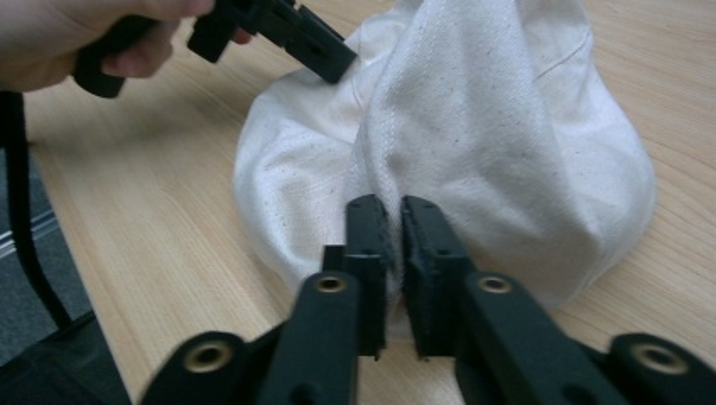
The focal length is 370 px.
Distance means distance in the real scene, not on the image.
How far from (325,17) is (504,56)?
27.8 centimetres

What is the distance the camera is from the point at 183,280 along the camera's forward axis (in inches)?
6.39

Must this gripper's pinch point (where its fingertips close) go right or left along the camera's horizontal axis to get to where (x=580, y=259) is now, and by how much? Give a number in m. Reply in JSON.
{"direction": "right", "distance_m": 0.052}

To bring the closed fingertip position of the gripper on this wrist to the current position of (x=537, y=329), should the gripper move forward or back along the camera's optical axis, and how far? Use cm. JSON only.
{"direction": "back", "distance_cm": 5.7}

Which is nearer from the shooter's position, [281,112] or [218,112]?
[281,112]

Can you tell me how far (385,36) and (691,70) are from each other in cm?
20.2

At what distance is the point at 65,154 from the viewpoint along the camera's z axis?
23.0cm

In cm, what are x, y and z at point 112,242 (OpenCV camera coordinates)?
(-12.1, 2.0, 18.0)

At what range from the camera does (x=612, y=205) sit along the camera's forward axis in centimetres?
11.0

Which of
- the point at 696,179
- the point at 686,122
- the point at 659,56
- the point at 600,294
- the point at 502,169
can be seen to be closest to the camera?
the point at 502,169

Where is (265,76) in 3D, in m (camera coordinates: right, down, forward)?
(-0.068, -0.094, 0.274)

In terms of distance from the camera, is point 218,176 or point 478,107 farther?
point 218,176

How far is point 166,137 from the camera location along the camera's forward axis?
0.234 meters

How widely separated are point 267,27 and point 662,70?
25.5 cm

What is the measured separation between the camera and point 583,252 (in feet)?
0.321

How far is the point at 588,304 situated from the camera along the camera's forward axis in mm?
140

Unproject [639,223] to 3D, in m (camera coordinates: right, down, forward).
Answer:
(0.095, 0.007, 0.123)

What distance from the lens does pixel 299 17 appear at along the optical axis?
19.9 centimetres

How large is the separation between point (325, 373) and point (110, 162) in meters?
0.230

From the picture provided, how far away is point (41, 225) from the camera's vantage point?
986 millimetres

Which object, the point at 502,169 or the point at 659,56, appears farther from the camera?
the point at 659,56

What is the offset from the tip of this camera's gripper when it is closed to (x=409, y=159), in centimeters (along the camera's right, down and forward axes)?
(0.7, -2.0, 0.0)

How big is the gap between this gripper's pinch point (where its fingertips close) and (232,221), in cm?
10.0

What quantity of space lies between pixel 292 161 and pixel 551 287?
0.363ft

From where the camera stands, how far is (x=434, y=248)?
78 millimetres

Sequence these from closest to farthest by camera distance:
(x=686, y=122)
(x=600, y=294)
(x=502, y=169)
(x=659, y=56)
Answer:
(x=502, y=169) → (x=600, y=294) → (x=686, y=122) → (x=659, y=56)

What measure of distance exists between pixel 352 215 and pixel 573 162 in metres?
0.085
